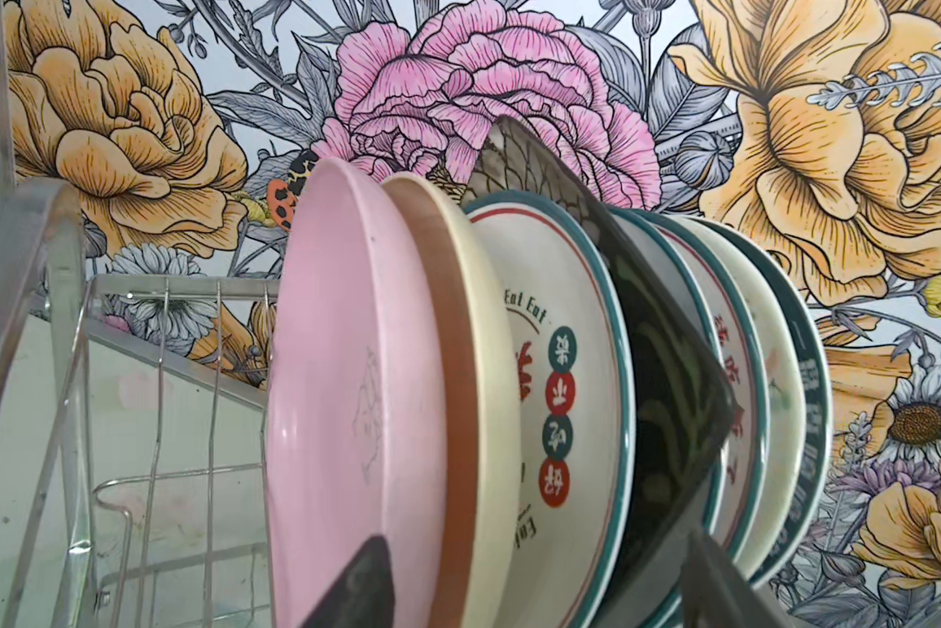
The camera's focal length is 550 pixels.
What left-right shift would put the TCP in line with the white teal-rimmed round plate seen at 561,300? (Unit: millimetres) Number only. Positive means right. Answer: 12
How far must I push the gripper forward so the fingertips line up with the pink plate seen at 321,491? (Unit: millimetres) Number only. Answer: 100
If the gripper were to line up with the pink plate seen at 321,491, would it shift left or right? Answer: left
Advance the TCP 300 millimetres along its approach direction: would it remain short of the white teal-rimmed round plate seen at 561,300? Answer: no
